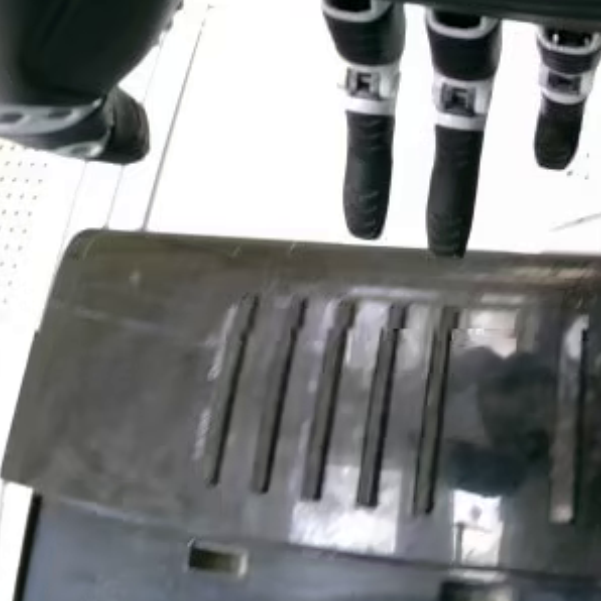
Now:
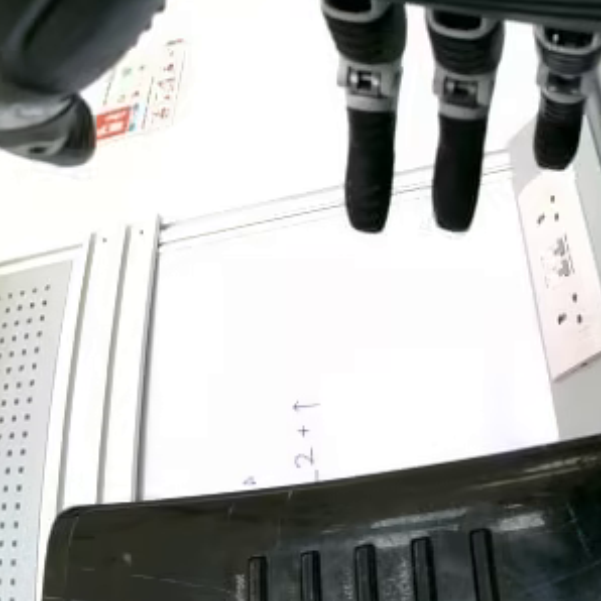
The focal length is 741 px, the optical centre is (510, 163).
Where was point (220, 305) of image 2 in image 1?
[253, 96]
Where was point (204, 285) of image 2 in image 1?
[241, 74]
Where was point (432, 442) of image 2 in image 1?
hidden
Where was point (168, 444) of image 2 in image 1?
[175, 217]
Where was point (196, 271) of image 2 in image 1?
[236, 59]
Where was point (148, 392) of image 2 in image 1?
[166, 165]
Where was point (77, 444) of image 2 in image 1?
[88, 203]
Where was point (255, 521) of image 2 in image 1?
[255, 265]
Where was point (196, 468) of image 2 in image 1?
hidden
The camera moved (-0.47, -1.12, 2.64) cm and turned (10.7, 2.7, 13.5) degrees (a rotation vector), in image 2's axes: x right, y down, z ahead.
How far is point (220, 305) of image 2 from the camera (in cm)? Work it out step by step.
Match in image 1: (253, 96)
Lens distortion: too large to triangulate
Depth ≈ 97.7 cm
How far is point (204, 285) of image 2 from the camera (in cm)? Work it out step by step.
Match in image 1: (241, 74)
Lens distortion: too large to triangulate
Depth ≈ 100.2 cm
